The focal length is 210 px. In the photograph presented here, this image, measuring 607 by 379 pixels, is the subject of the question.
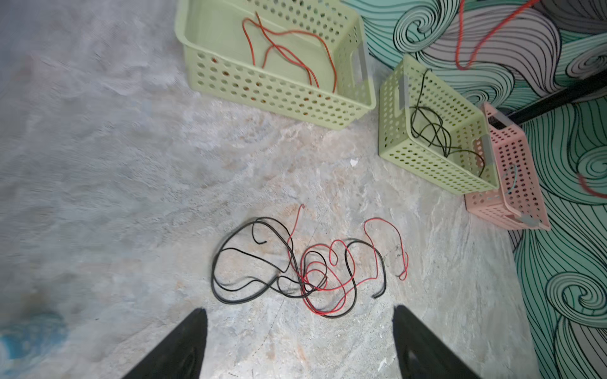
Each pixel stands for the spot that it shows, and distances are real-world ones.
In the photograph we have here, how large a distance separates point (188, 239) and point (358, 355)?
286 mm

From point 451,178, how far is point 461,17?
1.168ft

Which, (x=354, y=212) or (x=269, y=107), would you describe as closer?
(x=269, y=107)

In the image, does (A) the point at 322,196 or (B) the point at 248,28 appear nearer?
(A) the point at 322,196

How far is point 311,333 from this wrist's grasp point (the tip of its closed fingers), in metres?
0.239

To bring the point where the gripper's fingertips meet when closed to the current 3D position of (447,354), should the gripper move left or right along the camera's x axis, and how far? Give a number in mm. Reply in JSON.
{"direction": "right", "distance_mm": 47}

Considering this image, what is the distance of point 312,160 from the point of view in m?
0.374

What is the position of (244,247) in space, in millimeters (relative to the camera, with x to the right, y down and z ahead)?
(-73, 66, 286)

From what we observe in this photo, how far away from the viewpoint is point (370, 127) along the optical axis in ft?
1.533

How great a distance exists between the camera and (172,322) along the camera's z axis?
0.763 ft

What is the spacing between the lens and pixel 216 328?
0.249 m

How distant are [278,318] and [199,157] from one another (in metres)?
0.228

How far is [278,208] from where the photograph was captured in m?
0.323

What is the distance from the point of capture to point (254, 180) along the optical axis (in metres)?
0.317

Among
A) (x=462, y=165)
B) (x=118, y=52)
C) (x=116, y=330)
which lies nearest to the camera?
(x=116, y=330)

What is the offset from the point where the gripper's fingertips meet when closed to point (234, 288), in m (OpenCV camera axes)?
(-0.080, 0.059, 0.174)

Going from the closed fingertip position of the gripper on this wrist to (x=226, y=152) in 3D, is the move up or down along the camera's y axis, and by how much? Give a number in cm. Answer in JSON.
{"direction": "up", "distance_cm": 10.8}

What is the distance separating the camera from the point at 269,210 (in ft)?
1.035

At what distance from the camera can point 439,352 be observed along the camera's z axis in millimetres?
67

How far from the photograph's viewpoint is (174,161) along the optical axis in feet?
0.907

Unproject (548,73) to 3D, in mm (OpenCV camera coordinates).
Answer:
(684, -312, 584)

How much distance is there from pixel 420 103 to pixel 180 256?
612 millimetres

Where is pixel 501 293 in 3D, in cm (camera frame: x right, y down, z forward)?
(49.6, 22.5, 51.8)

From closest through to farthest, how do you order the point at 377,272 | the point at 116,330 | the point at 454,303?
the point at 116,330
the point at 377,272
the point at 454,303

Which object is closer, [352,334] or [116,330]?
[116,330]

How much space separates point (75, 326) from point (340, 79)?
0.510 m

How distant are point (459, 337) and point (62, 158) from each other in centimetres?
67.0
